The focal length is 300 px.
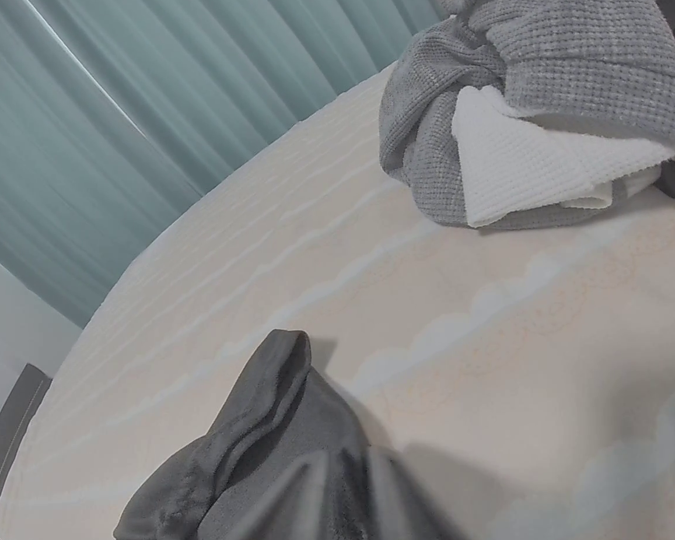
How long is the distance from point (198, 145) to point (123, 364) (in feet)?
4.01

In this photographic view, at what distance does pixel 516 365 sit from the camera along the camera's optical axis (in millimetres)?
94

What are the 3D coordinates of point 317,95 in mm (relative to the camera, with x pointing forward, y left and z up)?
(1199, 87, 745)

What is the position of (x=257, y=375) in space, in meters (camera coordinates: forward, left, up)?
(0.132, 0.037, -0.049)

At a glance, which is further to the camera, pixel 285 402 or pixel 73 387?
pixel 73 387

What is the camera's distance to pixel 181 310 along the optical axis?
0.35m

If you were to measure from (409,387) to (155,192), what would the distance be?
1685 millimetres

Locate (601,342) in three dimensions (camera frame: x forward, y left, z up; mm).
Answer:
(80, -90, -23)

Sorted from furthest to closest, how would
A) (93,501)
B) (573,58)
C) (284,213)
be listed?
(284,213) → (93,501) → (573,58)

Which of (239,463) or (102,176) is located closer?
(239,463)

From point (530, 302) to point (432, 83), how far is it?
15.4 centimetres

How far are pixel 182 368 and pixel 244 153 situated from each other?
1292 millimetres

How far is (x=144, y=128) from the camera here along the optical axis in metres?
1.21

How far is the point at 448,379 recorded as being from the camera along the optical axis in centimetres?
10.5

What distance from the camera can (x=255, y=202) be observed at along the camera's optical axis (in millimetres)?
498

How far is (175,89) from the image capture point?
112.9 cm

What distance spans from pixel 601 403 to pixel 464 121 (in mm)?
144

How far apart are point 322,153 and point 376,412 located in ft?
1.43

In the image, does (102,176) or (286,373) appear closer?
(286,373)

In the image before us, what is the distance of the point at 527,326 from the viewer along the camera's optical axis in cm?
10.1

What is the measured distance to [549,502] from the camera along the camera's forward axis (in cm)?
5.9

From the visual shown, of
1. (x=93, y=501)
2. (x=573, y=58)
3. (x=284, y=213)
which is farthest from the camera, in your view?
(x=284, y=213)

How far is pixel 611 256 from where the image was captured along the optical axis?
97 mm
